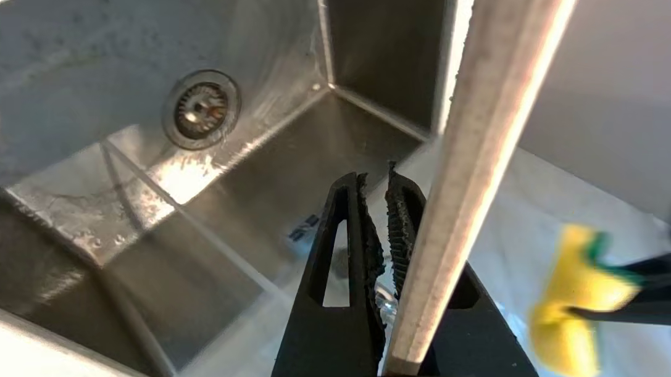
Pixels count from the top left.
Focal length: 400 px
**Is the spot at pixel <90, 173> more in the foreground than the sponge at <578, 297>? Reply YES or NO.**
NO

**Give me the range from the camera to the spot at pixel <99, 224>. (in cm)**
51.4cm

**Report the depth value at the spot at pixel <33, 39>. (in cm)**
36.2cm

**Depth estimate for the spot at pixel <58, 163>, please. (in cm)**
43.7cm

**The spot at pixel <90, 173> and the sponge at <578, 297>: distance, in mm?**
502mm

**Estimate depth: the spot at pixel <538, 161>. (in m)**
0.738m

